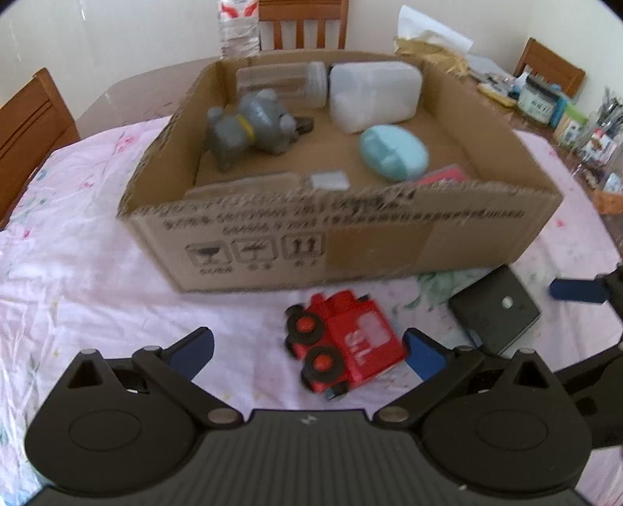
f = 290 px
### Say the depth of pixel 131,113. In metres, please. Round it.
0.34

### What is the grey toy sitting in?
An open cardboard box

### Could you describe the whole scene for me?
A table covered with a pale floral cloth holds an open cardboard box with a grey toy, clear and white containers and a pale blue case inside. A red toy vehicle with black wheels and a dark flat object lie in front of the box, and black gripper jaws reach in from the bottom. Wooden chairs stand around the table, with jars and other odds and ends on the right.

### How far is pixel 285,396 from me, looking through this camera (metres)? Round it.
0.14

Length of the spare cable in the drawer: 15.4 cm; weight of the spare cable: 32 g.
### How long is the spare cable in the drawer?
15.4 cm

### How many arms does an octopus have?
Eight

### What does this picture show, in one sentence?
A black robot gripper is in front of a red toy vehicle and a cardboard box of small items on a cloth-covered table.

